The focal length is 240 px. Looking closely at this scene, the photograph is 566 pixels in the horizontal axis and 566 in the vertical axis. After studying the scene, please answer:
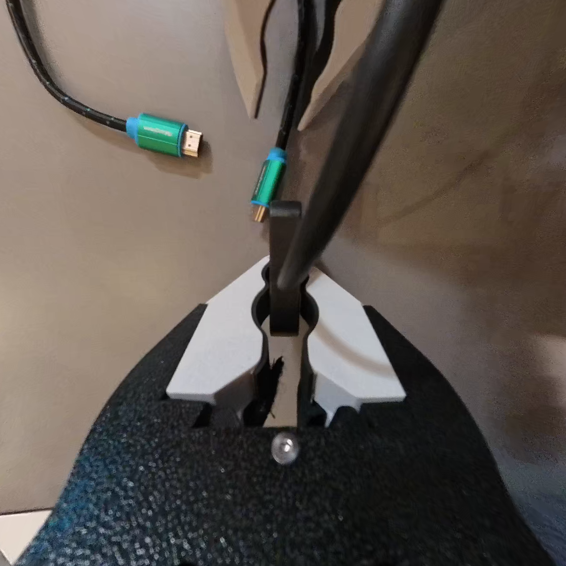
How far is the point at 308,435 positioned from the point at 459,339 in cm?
16.2

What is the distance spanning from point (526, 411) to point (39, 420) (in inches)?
15.93

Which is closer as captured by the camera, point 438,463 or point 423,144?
point 438,463

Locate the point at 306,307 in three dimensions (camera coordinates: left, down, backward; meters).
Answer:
(-0.010, 0.011, -0.103)

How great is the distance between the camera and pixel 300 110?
0.406 feet

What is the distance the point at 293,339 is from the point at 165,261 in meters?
0.108

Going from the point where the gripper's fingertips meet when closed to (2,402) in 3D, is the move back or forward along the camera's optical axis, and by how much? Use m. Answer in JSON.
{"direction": "forward", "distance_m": 0.064}

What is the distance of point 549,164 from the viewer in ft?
0.438

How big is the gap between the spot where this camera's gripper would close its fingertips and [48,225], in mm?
171

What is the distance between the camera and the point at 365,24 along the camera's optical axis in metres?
0.090

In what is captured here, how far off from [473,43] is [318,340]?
0.569ft

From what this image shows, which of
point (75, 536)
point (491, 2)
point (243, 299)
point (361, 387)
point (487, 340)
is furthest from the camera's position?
point (487, 340)

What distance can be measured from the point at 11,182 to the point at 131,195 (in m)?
0.086

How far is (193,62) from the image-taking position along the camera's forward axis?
13.7 centimetres

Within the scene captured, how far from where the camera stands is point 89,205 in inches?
6.44

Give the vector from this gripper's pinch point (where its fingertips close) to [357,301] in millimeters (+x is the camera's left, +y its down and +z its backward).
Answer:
(-30, 23, 55)

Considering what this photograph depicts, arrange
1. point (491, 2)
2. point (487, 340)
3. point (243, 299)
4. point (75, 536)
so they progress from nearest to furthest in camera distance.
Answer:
1. point (75, 536)
2. point (243, 299)
3. point (491, 2)
4. point (487, 340)

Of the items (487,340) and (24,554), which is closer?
(24,554)

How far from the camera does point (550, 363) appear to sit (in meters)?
0.162

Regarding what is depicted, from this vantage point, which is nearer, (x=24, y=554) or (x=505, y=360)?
(x=24, y=554)

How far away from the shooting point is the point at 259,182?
14.0 cm

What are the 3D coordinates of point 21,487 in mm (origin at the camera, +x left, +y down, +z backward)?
(267, 209, -243)

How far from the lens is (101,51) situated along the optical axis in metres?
0.139

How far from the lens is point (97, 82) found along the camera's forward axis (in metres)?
0.144

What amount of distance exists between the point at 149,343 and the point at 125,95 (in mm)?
167

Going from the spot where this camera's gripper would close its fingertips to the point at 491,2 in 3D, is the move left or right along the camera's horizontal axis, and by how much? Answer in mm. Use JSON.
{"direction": "right", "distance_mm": 104}

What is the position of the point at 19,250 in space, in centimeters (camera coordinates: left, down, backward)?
(19.6, -2.4, -17.6)
